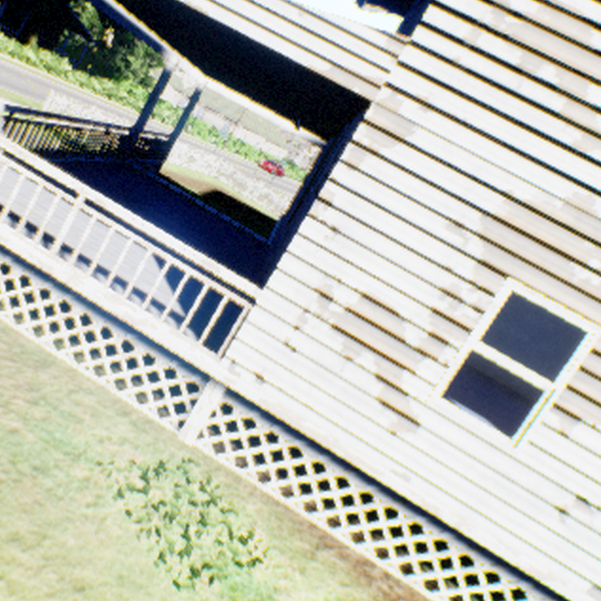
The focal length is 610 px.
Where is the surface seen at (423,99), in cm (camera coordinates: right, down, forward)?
(127, -214, 651)

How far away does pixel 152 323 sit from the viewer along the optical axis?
7125mm

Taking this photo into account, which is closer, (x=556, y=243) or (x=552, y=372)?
(x=556, y=243)

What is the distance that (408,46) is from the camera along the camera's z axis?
6.38 metres

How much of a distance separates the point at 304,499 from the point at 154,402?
2025 mm

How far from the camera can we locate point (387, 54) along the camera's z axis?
6399 millimetres

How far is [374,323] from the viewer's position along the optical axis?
7.06m

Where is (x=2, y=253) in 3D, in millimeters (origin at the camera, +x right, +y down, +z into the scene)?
(-3694, -557, 7020)

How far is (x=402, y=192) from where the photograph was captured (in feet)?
22.1

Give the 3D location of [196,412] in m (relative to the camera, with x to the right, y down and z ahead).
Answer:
(-1.26, 1.27, 7.33)

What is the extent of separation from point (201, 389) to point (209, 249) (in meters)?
5.83

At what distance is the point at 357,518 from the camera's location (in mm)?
8409

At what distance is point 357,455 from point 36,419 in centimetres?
347

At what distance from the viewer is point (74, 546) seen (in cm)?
500

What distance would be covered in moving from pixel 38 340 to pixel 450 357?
4.76 metres

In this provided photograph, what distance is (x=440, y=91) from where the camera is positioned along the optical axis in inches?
256

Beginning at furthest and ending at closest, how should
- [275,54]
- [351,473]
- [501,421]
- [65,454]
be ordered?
[501,421] → [351,473] → [275,54] → [65,454]

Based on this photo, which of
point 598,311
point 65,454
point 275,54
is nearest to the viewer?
point 65,454

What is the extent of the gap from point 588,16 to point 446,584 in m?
6.54

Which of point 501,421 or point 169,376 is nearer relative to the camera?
point 169,376

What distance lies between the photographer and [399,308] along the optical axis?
23.0 feet

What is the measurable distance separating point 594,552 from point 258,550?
3.54m
